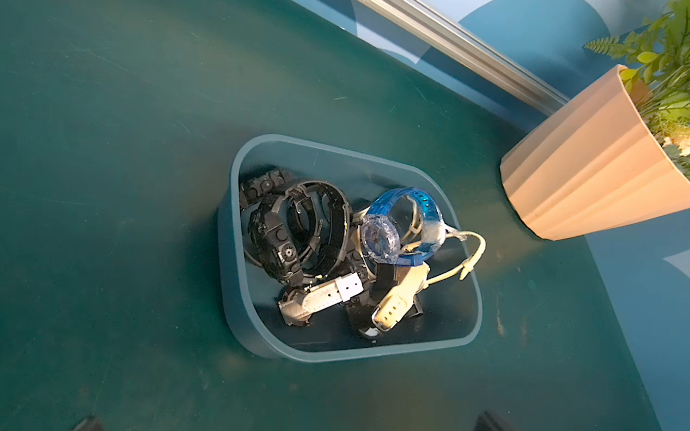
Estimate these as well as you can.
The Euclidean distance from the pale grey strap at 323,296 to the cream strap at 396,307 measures 7.6 cm.
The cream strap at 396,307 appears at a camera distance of 31.6 cm.
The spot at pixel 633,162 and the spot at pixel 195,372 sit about 52.8 cm from each other.
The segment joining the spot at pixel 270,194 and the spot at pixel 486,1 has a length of 44.4 cm.
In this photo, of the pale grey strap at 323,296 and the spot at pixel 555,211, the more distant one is the spot at pixel 555,211.
